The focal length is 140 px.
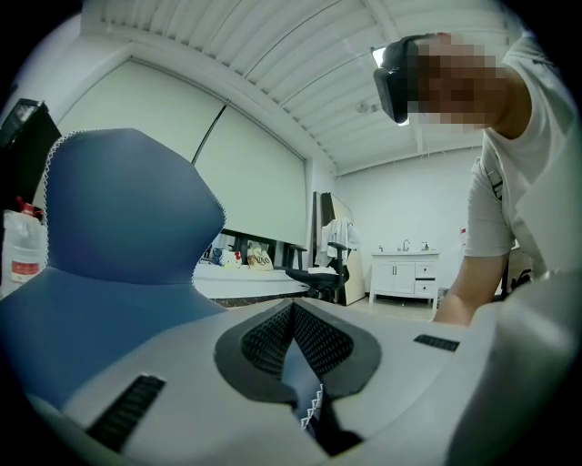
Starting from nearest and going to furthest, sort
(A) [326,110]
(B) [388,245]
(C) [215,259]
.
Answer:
(C) [215,259] → (A) [326,110] → (B) [388,245]

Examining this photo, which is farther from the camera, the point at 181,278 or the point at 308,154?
the point at 308,154

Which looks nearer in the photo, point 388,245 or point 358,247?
point 358,247

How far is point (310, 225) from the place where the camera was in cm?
232.6

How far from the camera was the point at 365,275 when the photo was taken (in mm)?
2445

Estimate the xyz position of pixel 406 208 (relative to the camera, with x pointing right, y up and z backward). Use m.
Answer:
(2.183, 0.462, -2.171)

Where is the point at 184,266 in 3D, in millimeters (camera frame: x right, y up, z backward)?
(-295, -90, -311)

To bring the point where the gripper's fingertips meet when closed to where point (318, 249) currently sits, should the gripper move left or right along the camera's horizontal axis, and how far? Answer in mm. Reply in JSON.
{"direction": "right", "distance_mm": 403}

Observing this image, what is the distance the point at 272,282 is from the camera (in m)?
1.64

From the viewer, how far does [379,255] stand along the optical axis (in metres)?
1.96

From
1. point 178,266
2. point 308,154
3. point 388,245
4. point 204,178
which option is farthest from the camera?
point 308,154

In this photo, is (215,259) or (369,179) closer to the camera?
(215,259)

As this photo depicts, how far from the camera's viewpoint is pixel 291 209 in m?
2.19

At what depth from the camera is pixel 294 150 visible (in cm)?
244.4

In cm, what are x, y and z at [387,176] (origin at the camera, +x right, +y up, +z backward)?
(206.1, 123.6, -251.4)

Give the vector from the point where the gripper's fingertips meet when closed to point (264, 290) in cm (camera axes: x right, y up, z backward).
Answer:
(-34.9, -63.7, -144.0)

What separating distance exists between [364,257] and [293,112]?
3.02m

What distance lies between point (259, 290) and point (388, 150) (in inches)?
141.21

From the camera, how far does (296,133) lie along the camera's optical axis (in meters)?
2.19

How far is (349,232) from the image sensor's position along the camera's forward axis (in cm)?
161.5

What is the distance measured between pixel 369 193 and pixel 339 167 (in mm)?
1052

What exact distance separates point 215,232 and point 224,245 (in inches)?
58.26

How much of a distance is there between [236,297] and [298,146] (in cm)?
265.7

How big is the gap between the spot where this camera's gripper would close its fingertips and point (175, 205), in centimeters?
38.5

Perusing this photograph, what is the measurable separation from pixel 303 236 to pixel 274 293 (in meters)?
1.05

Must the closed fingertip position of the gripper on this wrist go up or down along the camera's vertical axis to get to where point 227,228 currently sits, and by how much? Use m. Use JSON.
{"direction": "up", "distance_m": 0.099}

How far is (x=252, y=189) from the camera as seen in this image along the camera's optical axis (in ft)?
5.64
